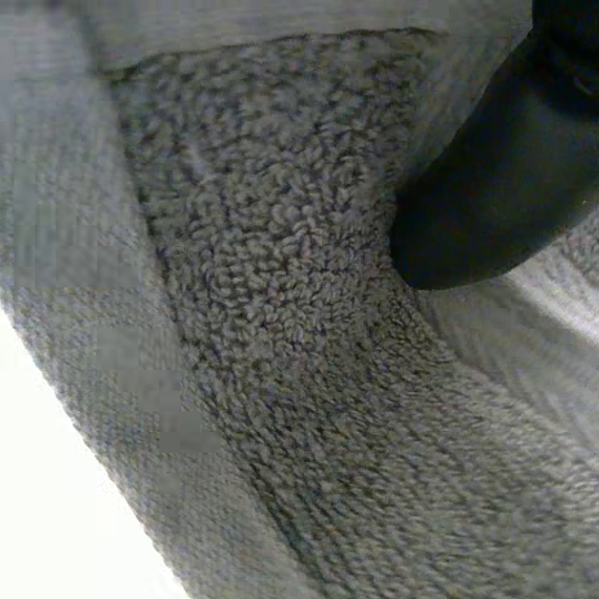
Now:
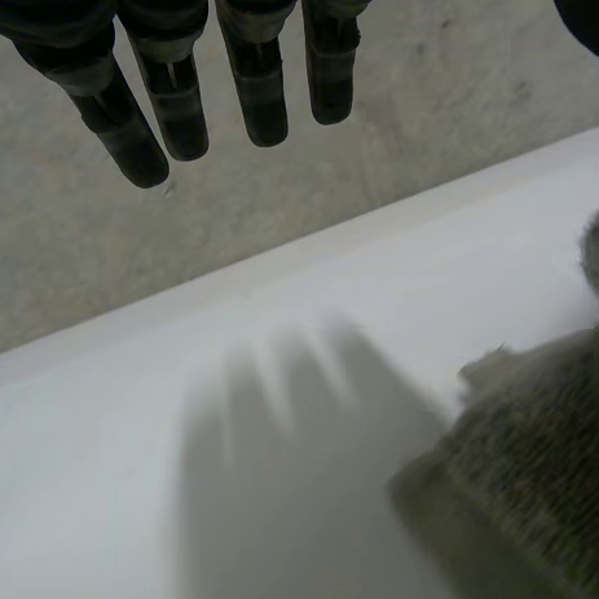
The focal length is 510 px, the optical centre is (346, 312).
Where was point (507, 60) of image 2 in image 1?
out of view
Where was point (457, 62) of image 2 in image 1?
out of view
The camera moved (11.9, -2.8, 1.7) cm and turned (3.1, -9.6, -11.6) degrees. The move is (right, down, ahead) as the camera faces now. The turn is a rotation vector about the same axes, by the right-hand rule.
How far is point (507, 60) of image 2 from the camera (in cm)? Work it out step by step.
Same point in image 1: out of view, so can't triangulate
Depth by eye ≈ 58.9 cm
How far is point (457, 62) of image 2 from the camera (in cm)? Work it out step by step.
Same point in image 1: out of view, so can't triangulate
Depth by eye ≈ 57.5 cm
